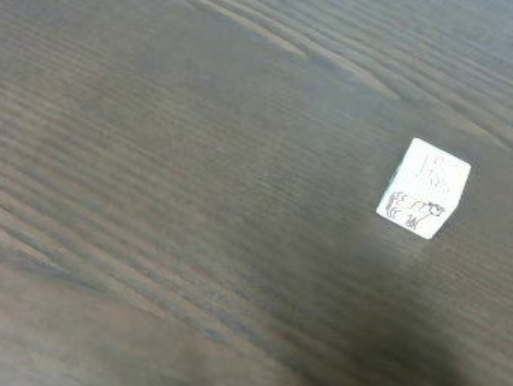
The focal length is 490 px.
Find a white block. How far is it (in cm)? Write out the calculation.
Pixel: (423, 194)
Edges: (406, 228), (444, 152)
Size in pixels = √((444 − 406)² + (228 − 152)²) = 85 px
Actual size ≈ 4.0 cm
Depth = focal length × actual size ÷ size in pixels = 490 × 4.0 ÷ 85 = 23.1 cm
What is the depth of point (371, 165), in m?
0.26
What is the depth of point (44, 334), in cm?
17.9
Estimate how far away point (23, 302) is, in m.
0.18
